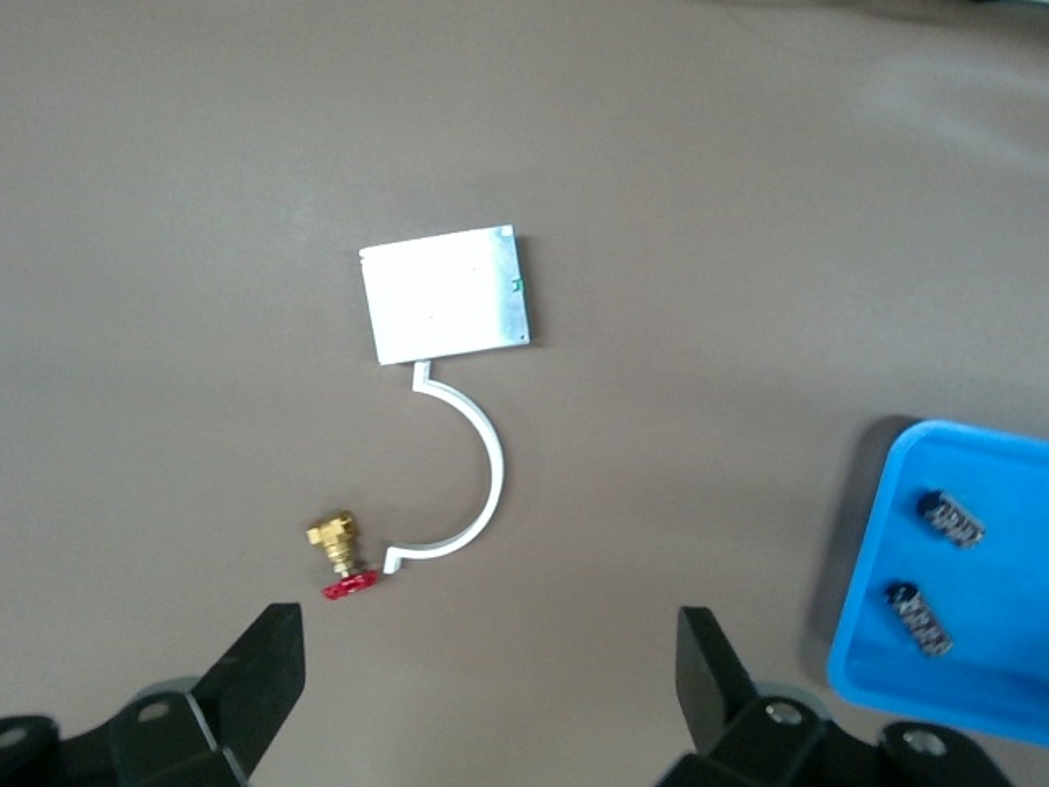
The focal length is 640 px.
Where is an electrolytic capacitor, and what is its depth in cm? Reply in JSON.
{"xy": [905, 597], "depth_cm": 55.2}
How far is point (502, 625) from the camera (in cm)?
60.4
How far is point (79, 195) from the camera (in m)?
0.575
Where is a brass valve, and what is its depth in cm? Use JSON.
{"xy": [333, 533], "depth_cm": 58.2}
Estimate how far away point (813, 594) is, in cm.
58.2
